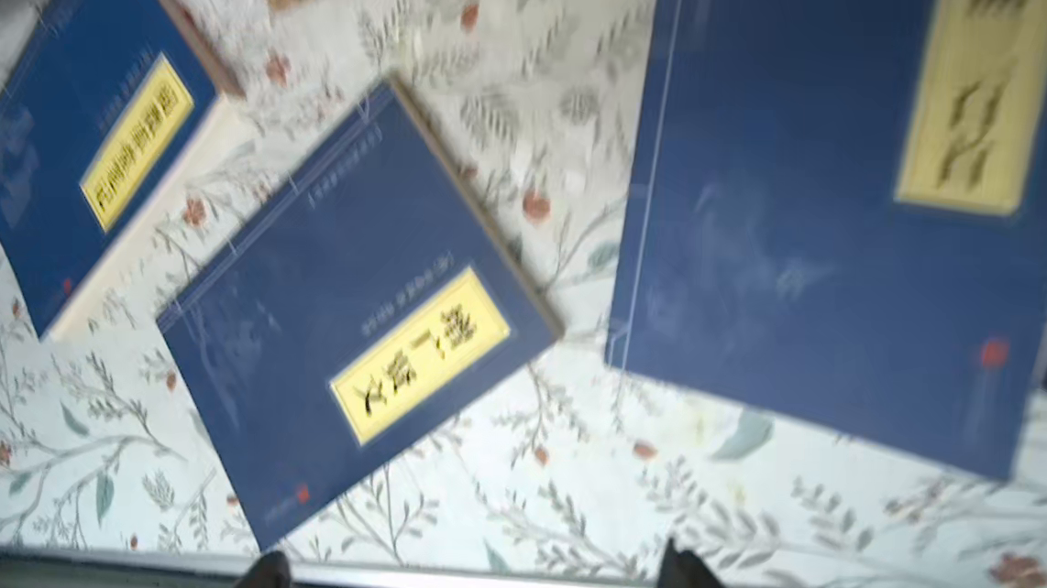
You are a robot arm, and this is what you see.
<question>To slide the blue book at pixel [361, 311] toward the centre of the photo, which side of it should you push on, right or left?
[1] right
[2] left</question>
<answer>2</answer>
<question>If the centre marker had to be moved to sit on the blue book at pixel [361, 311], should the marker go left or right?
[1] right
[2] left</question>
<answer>2</answer>
